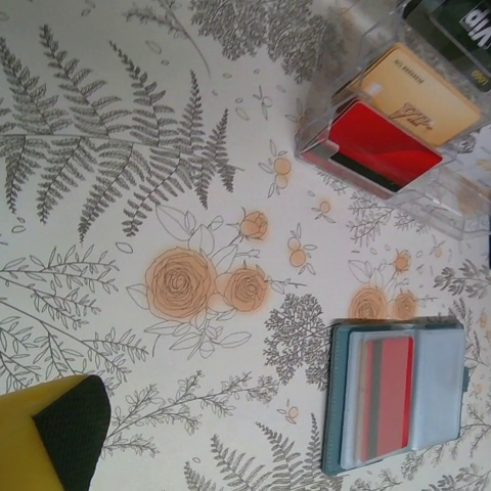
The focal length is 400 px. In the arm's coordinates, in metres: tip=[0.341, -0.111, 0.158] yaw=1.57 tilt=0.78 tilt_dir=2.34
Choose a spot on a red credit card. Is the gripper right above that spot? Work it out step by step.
Red credit card: at (367, 138)
Going straight down, the gripper lands at: (142, 326)
Error right in the picture ≈ 0.126 m
Error up in the picture ≈ 0.111 m
Picture right, in the arm's axes = (cos(yaw), sin(yaw)) = (cos(1.57), sin(1.57)) = (0.001, 1.000)
Picture up, in the arm's axes = (-sin(yaw), cos(yaw)) = (-1.000, 0.001)
Move = error right × picture right + error up × picture up = 0.126 × (0.001, 1.000) + 0.111 × (-1.000, 0.001) = (-0.111, 0.126) m
New position = tip + move = (0.341, -0.111) + (-0.111, 0.126) = (0.230, 0.015) m
Length of the move = √((-0.111)² + 0.126²) = 0.168 m
Lined up (within 0.02 m)? 0.168 ≥ 0.02, so no
